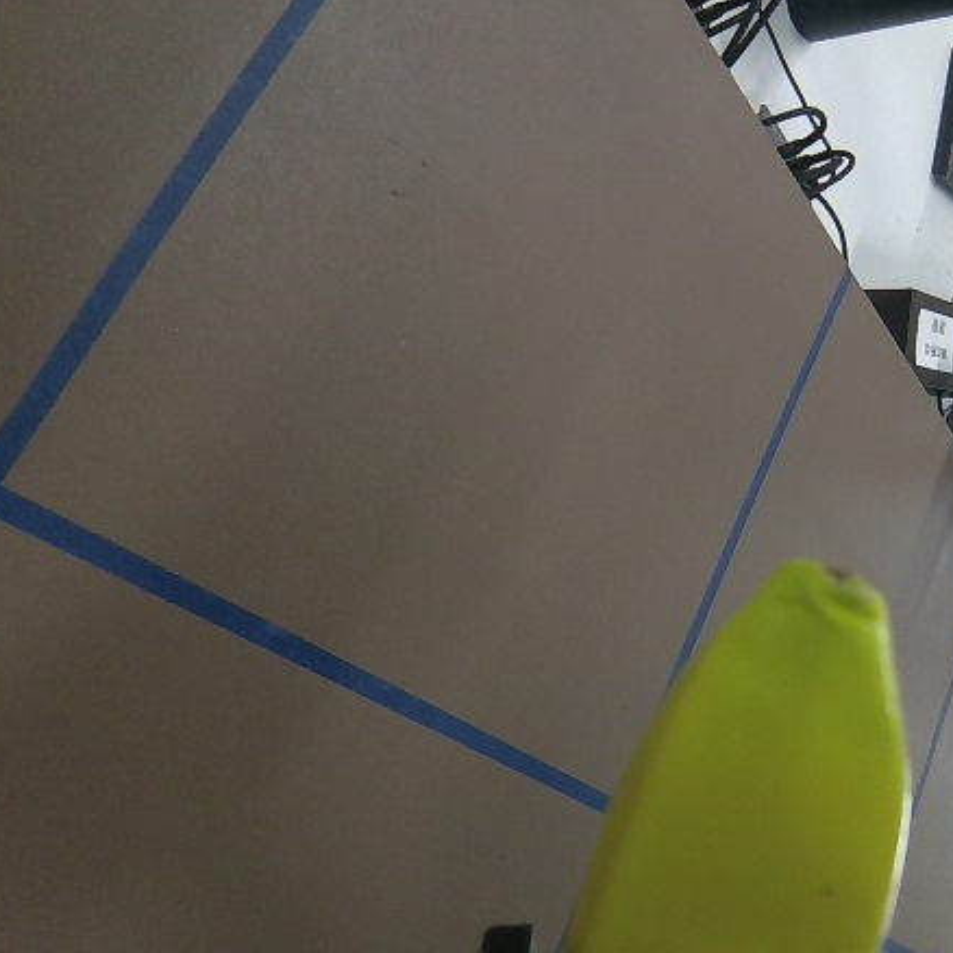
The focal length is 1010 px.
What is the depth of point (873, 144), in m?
0.926
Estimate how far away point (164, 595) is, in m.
0.377
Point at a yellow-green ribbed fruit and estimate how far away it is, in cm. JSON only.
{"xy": [753, 838], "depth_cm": 11.2}
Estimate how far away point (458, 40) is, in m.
0.451
